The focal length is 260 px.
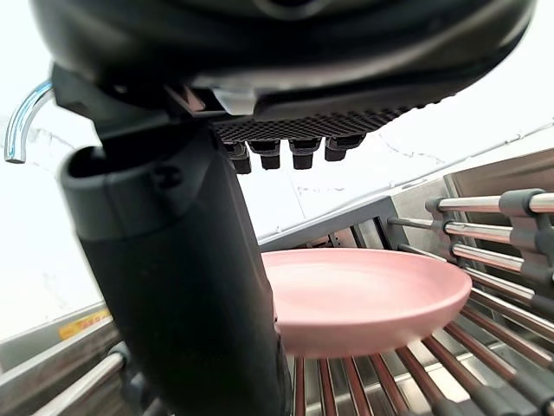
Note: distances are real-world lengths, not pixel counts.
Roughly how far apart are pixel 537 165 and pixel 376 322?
19.1 centimetres

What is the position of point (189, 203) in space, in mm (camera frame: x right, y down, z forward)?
(-18, -2, 50)

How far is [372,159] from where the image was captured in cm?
46.2

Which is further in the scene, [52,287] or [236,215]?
[52,287]

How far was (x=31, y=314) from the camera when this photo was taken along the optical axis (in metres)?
0.502

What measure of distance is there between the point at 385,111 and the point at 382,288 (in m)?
0.153

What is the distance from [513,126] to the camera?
0.447 meters

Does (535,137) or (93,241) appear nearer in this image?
(93,241)

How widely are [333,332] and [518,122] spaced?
56.6cm

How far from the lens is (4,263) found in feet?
1.652

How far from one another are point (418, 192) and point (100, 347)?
1.048 feet

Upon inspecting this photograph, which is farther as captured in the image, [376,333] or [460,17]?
[376,333]

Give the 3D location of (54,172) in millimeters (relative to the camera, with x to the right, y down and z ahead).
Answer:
(-434, -75, 496)

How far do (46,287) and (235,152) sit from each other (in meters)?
0.596

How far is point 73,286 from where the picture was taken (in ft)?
1.632

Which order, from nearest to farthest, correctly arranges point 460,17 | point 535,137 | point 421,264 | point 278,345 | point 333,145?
1. point 460,17
2. point 278,345
3. point 333,145
4. point 421,264
5. point 535,137

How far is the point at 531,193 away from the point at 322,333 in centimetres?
9.8

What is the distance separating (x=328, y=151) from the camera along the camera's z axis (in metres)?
0.139

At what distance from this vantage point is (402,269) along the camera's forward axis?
0.201 m

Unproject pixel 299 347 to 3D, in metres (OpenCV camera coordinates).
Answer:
(0.006, 0.048, 0.092)

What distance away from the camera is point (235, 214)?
6.1 cm

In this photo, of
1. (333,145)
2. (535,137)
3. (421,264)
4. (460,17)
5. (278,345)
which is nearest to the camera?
(460,17)

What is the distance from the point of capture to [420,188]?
29.3 centimetres
